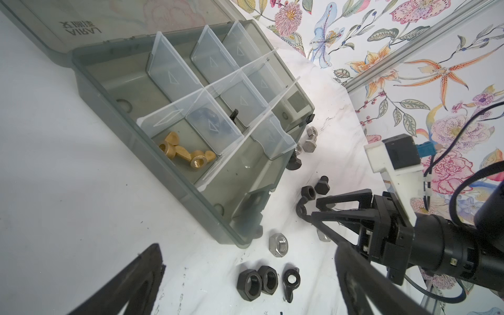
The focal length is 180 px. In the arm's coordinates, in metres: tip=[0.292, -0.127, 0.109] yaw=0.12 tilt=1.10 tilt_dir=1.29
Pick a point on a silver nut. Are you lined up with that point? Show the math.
Silver nut: at (279, 245)
Where the gripper would land if lowered vertically: (181, 256)
Offset right in the image: about 0.121 m
Offset up in the image: about 0.011 m
Image right, in the arm's axes = (cos(yaw), sin(yaw)) = (cos(0.12), sin(0.12)) = (0.993, 0.120)
Image up, in the arm's axes = (-sin(yaw), cos(yaw)) = (-0.120, 0.993)
Move = offset right * image right + offset up * image up = 0.121 * (0.993, 0.120) + 0.011 * (-0.120, 0.993) = (0.119, 0.025) m
New position = tip + move = (0.292, -0.127) + (0.119, 0.025) = (0.411, -0.102) m
Distance to move = sqrt(0.119^2 + 0.025^2) = 0.122 m
Lined up (within 0.02 m)? 0.122 >= 0.02, so no
